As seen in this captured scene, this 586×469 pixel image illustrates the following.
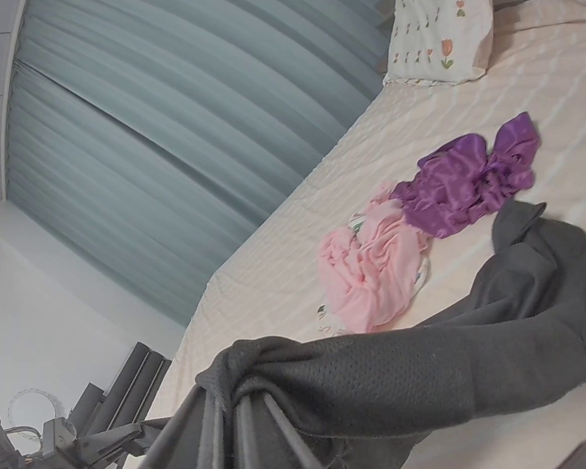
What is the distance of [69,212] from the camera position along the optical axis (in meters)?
1.95

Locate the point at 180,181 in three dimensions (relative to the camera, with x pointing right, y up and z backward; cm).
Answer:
(-80.9, 40.1, -176.2)

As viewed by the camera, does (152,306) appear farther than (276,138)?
Yes

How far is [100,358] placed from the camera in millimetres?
2029

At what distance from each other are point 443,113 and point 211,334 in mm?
1116

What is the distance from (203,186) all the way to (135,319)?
175.7 cm

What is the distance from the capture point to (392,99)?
978 millimetres

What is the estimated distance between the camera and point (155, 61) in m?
1.31

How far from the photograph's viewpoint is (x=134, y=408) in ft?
5.99

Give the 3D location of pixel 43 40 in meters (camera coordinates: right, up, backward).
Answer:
(-1.753, 1.559, -1.094)

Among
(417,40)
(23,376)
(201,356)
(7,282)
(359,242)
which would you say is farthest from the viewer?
(7,282)

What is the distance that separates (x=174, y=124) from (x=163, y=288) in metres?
1.68

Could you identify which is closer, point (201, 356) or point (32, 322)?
point (201, 356)

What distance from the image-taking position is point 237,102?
1470 mm

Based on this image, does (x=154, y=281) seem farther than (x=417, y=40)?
Yes

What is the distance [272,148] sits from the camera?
5.330 ft

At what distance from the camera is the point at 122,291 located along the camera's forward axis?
2.42 metres

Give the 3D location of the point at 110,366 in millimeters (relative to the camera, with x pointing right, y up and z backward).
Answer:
(-1829, -1400, -2057)

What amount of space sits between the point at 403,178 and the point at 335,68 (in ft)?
3.56

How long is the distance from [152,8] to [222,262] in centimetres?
194.6

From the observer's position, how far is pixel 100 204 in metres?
1.89

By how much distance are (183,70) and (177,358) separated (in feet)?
5.57

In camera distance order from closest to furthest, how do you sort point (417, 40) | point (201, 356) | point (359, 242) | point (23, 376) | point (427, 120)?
point (359, 242) → point (427, 120) → point (417, 40) → point (201, 356) → point (23, 376)
